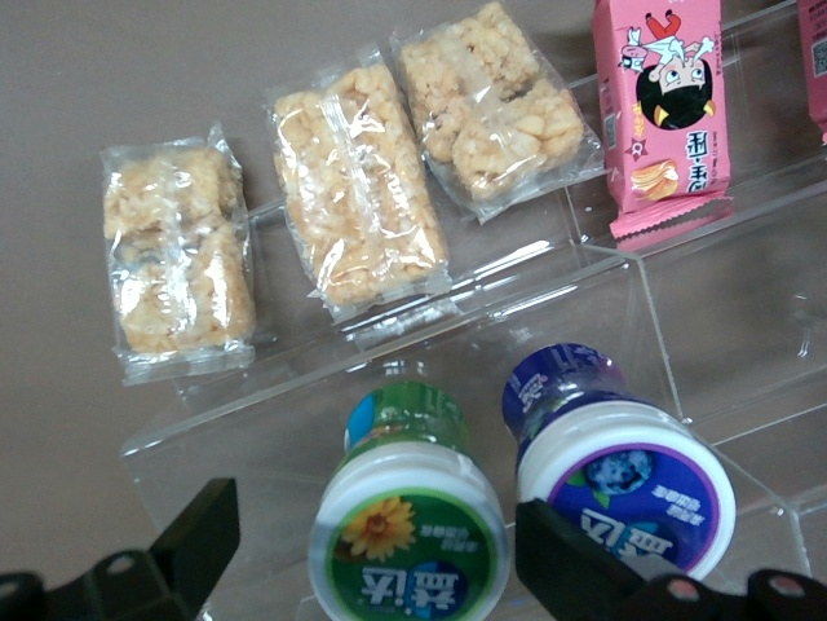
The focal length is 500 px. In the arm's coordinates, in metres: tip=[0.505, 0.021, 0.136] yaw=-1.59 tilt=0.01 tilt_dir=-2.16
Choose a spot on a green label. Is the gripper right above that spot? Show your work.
Green label: pixel (411, 555)
Going straight down, the gripper lands at: (387, 482)
Offset right in the image ≈ 0.008 m
Offset up in the image ≈ -0.008 m
Image right, in the arm's axes = (cos(yaw), sin(yaw)) = (cos(-1.59), sin(-1.59)) = (-0.019, -1.000)
Image up, in the arm's axes = (-sin(yaw), cos(yaw)) = (1.000, -0.019)
Move = offset right * image right + offset up * image up = 0.008 * (-0.019, -1.000) + (-0.008) * (1.000, -0.019) = (-0.008, -0.008) m
Target = tip + move = (0.505, 0.021) + (-0.008, -0.008) = (0.497, 0.013) m
Length of the move = sqrt((-0.008)^2 + (-0.008)^2) = 0.011 m
Lined up (within 0.02 m)? 0.011 < 0.02, so yes
